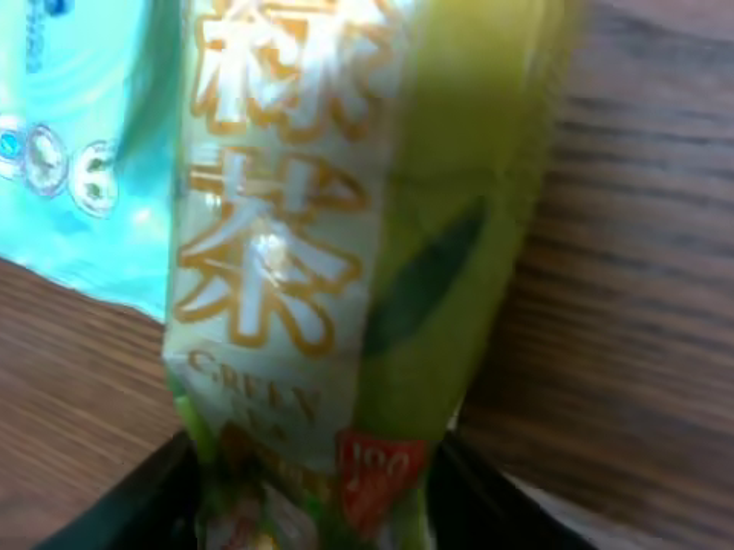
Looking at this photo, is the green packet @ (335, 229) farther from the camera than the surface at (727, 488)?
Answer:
No
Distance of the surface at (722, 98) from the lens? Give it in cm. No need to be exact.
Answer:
About 9 cm.
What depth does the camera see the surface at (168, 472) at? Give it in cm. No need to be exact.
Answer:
Close to 7 cm.
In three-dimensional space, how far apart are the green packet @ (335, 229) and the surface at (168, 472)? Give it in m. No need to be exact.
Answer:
My estimate is 0.05 m.
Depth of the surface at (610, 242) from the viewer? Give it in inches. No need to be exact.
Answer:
The depth is 4 in.
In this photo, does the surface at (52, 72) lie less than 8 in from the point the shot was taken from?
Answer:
Yes
